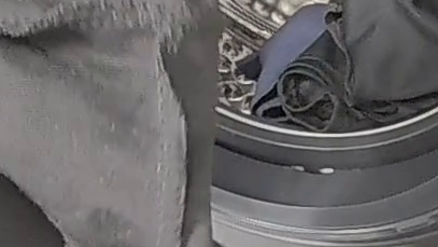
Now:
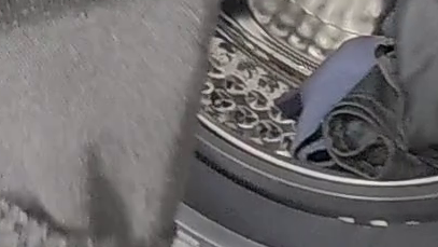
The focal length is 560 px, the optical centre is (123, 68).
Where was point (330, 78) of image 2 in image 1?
[286, 42]
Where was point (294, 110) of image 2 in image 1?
[254, 71]
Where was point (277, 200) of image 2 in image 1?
[237, 151]
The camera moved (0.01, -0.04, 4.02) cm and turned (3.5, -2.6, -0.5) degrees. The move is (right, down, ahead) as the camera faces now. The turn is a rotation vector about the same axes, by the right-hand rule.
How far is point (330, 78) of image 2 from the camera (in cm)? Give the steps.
Match in image 1: (286, 42)
Lens distortion: too large to triangulate
Depth: about 40.4 cm
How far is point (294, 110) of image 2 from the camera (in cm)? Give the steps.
Match in image 1: (254, 71)
Lens distortion: too large to triangulate
Depth: about 46.1 cm
